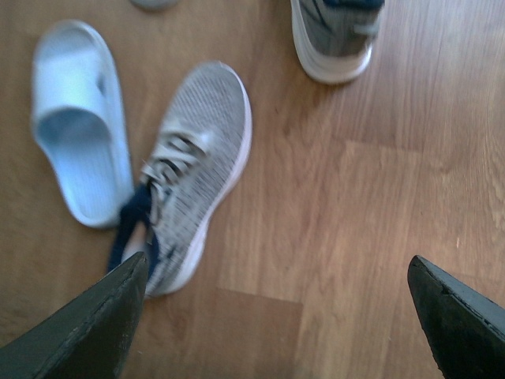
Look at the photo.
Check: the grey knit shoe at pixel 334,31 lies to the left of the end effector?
Nope
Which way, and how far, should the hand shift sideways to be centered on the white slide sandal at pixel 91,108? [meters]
Something like 0.183 meters to the left.
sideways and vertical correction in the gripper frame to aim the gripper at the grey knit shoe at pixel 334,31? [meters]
Shift 0.062 meters to the right and 0.056 meters up.
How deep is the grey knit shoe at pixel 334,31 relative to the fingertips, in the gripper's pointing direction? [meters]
It's 0.231 meters.
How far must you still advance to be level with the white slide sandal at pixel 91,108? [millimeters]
The white slide sandal at pixel 91,108: 262 millimeters.
